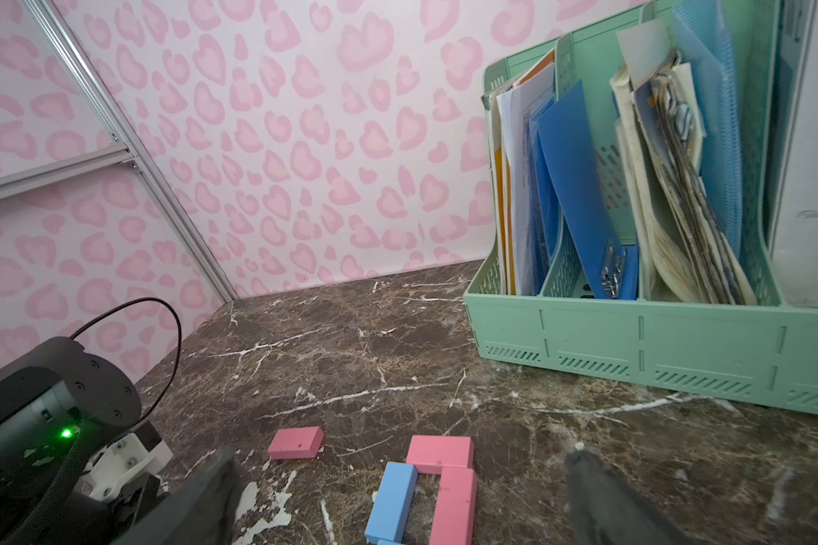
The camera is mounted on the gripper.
### Lateral offset, tool tip to the lone pink block in meters?
Left by 0.125 meters

### Along the line the hand is pointing, how far ahead of the fingertips does the lone pink block lie in meters?
Around 0.205 meters

